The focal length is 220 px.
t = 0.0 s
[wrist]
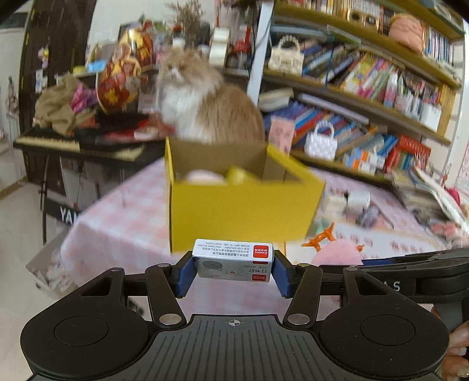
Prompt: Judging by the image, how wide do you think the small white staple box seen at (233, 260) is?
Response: roughly 0.026 meters

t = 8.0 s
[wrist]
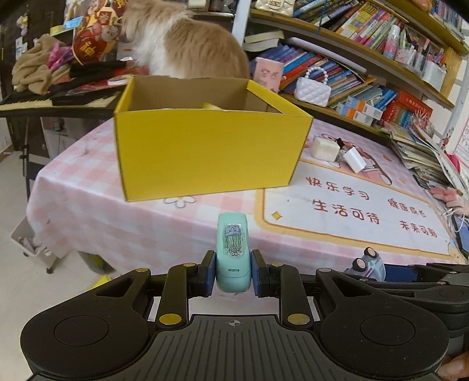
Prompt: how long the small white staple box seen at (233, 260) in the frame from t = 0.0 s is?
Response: roughly 0.048 meters

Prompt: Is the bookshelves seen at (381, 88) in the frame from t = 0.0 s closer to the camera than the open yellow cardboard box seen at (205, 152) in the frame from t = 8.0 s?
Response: no

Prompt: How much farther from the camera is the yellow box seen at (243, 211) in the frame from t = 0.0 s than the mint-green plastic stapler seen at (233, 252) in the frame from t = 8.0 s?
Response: 0.165 meters

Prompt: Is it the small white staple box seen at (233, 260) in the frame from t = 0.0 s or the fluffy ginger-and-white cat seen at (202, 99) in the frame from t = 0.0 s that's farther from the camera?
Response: the fluffy ginger-and-white cat

